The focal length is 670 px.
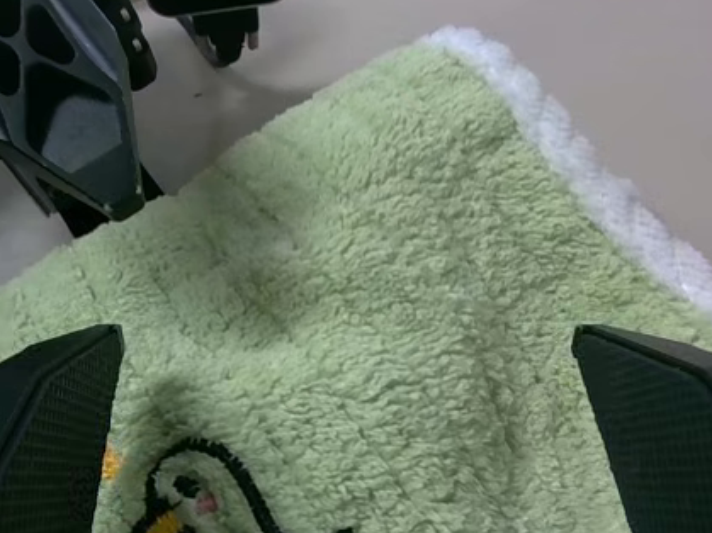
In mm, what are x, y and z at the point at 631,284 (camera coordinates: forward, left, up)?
(134, -52, -4)

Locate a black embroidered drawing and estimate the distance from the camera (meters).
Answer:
[203,523], 0.097 meters

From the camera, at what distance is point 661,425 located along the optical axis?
0.085 m

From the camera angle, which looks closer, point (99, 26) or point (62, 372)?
point (62, 372)

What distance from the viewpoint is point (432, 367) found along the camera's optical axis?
0.110m

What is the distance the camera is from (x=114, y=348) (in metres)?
0.092

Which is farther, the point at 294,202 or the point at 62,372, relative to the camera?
the point at 294,202

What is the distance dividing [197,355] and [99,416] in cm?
2.7

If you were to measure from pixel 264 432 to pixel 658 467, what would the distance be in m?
0.054

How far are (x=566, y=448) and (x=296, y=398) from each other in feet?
0.149

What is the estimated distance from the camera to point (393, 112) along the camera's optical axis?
14.0 centimetres

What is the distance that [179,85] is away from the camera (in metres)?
0.238

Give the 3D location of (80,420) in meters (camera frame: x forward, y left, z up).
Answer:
(0.081, 0.035, -0.020)

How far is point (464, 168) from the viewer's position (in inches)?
5.27

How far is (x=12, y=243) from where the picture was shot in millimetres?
195

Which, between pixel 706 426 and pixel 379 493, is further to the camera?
pixel 379 493

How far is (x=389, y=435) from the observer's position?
10.2 cm

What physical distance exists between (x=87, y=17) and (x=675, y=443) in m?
0.104
